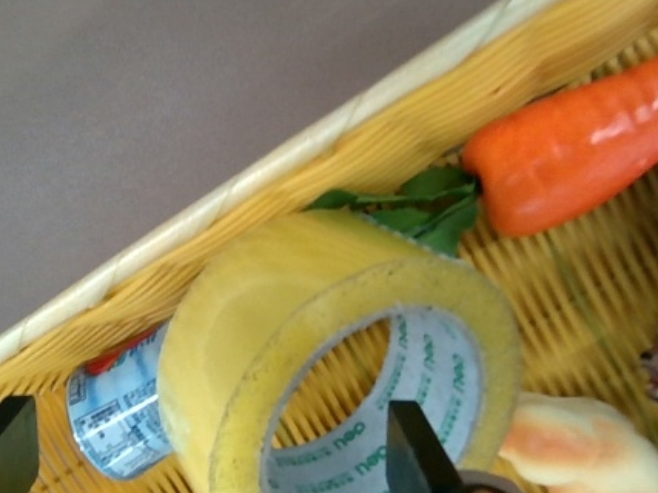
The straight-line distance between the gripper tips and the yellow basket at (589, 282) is 15.5 centimetres.
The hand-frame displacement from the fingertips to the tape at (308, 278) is 2.5 centimetres right, 3.7 centimetres up and 0.5 centimetres forward.
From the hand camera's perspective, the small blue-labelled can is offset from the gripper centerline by 2.3 centimetres down.
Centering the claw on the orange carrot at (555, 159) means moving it 10.7 centimetres right and 6.8 centimetres up.
